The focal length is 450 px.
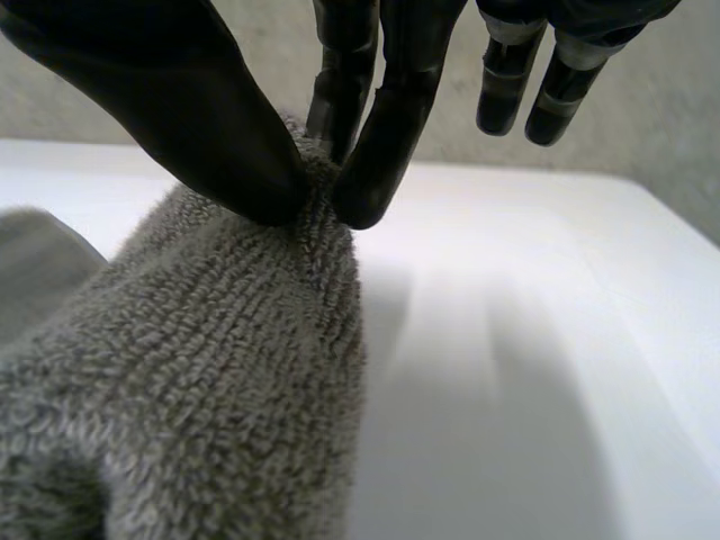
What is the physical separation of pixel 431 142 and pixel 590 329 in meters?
0.387

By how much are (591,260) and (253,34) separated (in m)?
0.521

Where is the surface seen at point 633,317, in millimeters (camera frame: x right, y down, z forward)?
(207, 38, 327)

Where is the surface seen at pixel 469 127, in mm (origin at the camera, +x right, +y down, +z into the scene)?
(157, -192, 613)

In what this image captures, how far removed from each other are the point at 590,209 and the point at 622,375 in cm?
26.7

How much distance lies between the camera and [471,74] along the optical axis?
58.2 cm

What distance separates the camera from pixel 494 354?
0.303 metres

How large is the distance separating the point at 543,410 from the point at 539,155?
448 mm

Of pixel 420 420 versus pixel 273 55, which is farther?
pixel 273 55

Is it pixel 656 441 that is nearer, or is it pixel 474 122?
pixel 656 441

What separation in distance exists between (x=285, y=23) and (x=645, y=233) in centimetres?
51.1

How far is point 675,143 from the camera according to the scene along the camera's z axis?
0.572 meters

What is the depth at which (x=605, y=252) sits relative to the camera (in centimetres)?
40.6

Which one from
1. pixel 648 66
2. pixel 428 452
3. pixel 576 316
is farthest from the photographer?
pixel 648 66

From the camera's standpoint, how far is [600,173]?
1.991 ft

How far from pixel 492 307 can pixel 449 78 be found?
0.370 meters

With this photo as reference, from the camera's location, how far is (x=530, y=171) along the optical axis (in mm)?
615

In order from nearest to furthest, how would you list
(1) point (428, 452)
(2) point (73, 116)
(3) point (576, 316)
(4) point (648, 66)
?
(1) point (428, 452)
(3) point (576, 316)
(4) point (648, 66)
(2) point (73, 116)

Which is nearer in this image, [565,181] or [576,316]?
[576,316]

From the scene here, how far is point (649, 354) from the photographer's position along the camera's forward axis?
0.968 feet

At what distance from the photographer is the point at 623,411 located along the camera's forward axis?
25.9 centimetres

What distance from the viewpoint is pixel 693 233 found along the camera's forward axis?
43.5 centimetres

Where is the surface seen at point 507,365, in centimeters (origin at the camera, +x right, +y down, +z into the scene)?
(10.1, 6.5, 29.4)
